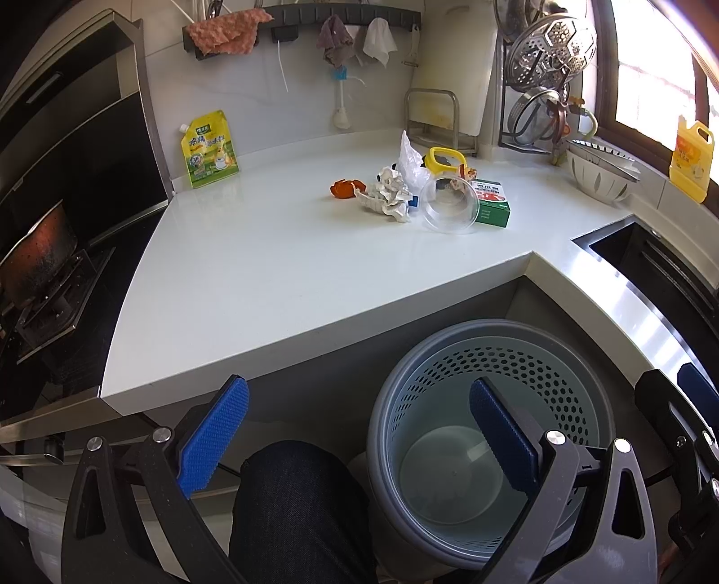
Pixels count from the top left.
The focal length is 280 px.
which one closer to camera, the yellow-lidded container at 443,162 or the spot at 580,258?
the spot at 580,258
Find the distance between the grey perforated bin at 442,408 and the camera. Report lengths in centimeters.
38.4 cm
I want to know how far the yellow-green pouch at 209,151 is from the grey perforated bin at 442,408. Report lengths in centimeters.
73.0 cm
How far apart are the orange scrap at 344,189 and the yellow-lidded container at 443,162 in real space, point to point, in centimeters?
17.6 cm
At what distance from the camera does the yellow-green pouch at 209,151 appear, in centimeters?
52.1 cm
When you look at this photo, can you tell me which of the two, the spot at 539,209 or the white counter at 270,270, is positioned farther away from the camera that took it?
the spot at 539,209
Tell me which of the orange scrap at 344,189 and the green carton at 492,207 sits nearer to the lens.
the green carton
